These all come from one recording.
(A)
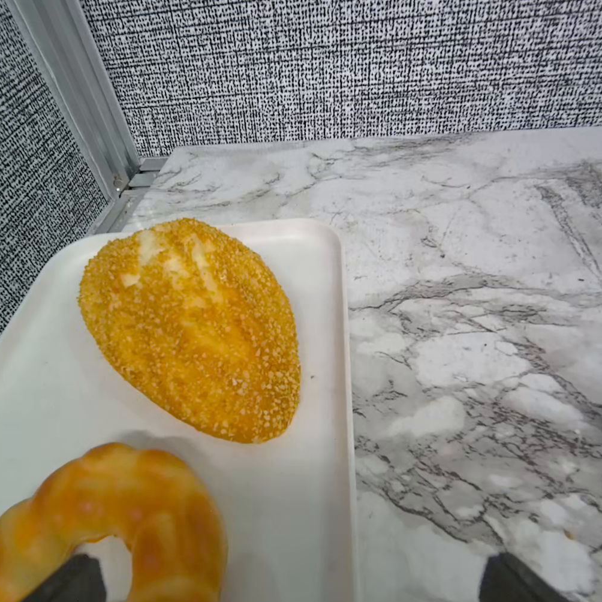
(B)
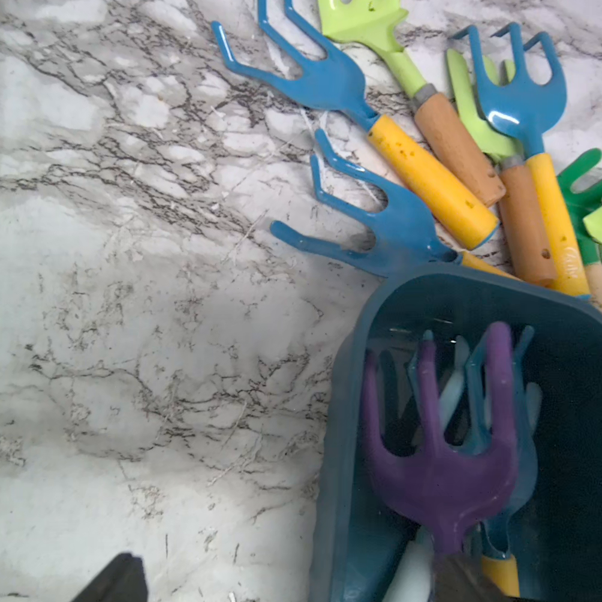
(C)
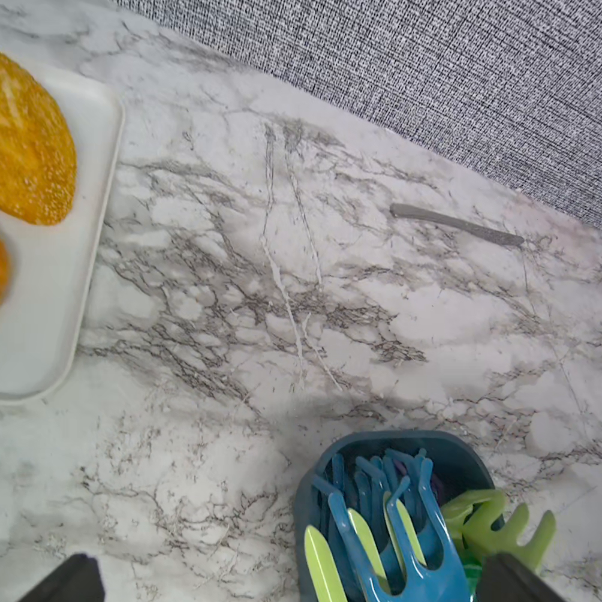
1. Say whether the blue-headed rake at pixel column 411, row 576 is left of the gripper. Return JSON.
{"value": false}
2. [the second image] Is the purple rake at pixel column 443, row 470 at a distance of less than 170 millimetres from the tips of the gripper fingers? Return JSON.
{"value": true}
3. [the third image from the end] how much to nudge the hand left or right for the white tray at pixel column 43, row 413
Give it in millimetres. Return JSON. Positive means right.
{"right_mm": -135}
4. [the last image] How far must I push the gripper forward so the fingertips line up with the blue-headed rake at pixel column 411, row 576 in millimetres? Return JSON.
{"value_mm": 84}
